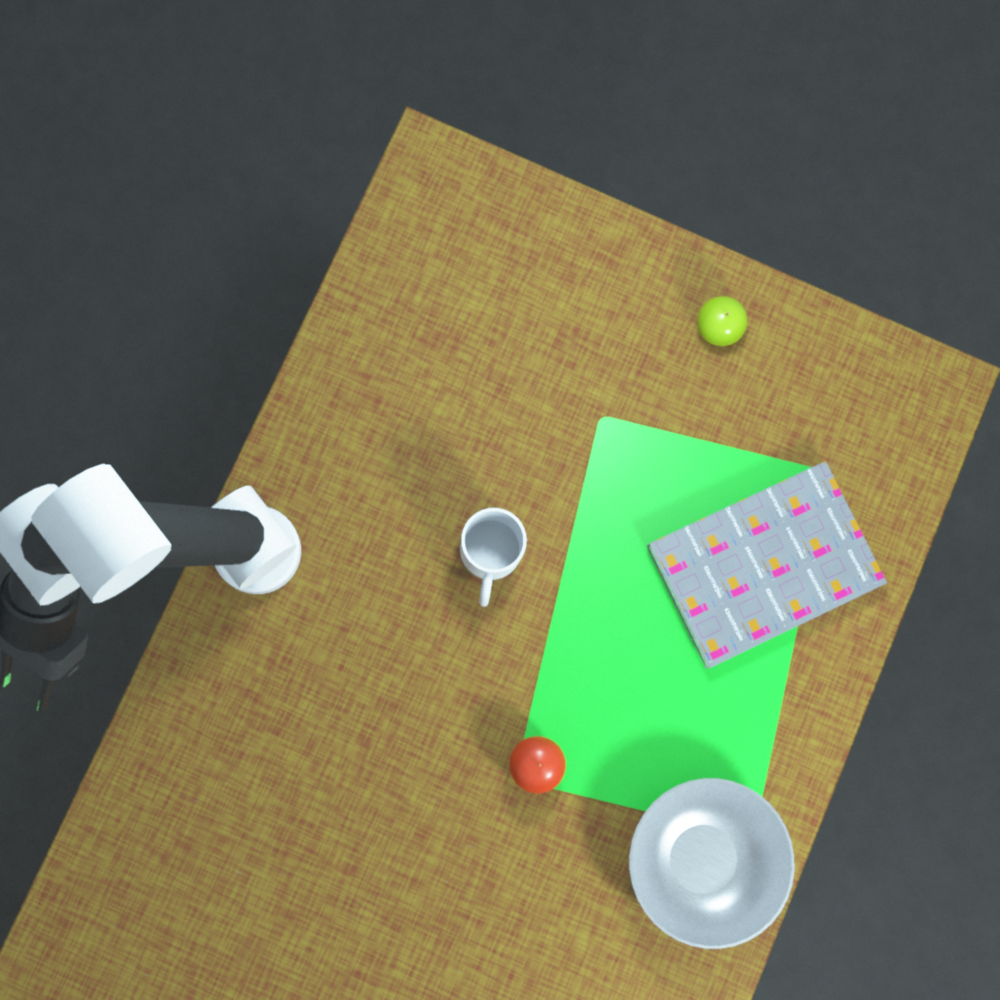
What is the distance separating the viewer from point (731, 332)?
1.844 meters

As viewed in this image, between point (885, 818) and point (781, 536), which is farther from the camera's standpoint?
point (885, 818)

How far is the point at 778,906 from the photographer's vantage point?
1.735m

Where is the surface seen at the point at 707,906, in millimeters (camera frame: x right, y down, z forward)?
(241, 472, 1777)

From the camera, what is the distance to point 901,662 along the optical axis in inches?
109.03

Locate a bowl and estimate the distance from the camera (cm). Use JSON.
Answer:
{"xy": [711, 863], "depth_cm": 178.9}

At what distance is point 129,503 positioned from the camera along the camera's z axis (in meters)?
1.242

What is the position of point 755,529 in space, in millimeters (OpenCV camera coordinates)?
(306, 35, 1832)

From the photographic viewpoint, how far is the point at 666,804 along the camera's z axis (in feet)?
5.799

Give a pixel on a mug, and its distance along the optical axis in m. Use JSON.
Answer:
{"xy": [492, 546], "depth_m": 1.835}

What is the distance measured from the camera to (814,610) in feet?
5.972

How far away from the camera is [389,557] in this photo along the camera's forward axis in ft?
6.006

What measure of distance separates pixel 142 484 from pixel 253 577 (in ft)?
3.735

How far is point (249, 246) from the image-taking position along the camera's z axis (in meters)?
2.826

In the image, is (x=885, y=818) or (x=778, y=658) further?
(x=885, y=818)

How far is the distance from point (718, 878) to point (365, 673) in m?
0.478

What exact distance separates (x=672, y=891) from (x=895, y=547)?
494 millimetres

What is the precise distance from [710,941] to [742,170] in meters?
1.635

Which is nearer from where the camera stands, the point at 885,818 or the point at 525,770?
the point at 525,770
